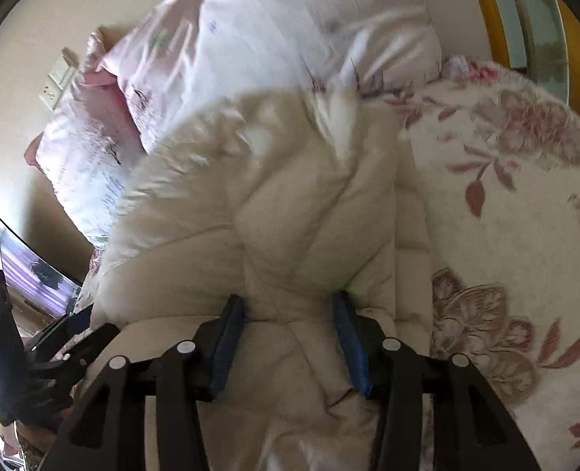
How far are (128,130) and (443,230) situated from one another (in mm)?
515

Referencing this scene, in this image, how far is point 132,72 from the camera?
266mm

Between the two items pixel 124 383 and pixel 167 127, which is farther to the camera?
pixel 167 127

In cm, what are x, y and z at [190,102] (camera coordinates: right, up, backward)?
(-14.3, 19.4, -29.2)

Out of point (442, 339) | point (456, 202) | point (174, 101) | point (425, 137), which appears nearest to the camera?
point (442, 339)

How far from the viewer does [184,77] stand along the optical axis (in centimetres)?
27.3

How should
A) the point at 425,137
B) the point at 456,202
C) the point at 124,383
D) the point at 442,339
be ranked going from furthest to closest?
1. the point at 425,137
2. the point at 456,202
3. the point at 442,339
4. the point at 124,383

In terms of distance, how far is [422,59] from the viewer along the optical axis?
23.2 cm

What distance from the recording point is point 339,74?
0.834ft

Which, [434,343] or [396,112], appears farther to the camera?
[396,112]

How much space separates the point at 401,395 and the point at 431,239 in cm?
13.1

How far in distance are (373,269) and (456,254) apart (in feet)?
0.230

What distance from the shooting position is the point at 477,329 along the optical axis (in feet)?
0.341

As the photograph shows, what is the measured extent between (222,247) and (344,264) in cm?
6.8

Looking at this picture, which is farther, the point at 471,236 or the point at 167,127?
the point at 167,127

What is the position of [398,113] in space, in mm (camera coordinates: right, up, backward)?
(134, 153, -252)

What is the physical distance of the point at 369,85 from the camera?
0.885 feet

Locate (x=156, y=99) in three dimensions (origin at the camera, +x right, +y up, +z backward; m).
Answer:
(-0.215, 0.222, -0.302)

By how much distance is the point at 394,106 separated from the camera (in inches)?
10.38

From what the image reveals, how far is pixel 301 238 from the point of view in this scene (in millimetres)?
123

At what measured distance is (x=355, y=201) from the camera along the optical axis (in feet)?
0.410

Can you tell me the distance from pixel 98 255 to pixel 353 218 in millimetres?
770

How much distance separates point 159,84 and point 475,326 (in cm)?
47.0
